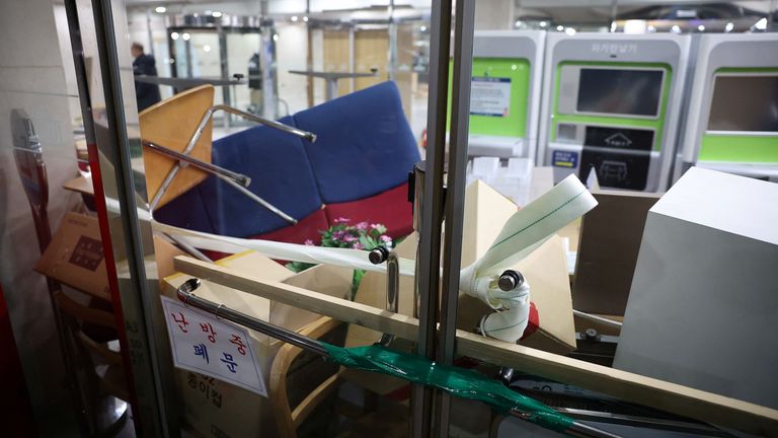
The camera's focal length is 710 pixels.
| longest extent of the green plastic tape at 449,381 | 0.5 meters |
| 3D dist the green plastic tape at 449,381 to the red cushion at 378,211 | 1.4 meters |
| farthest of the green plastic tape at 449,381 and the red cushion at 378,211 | the red cushion |
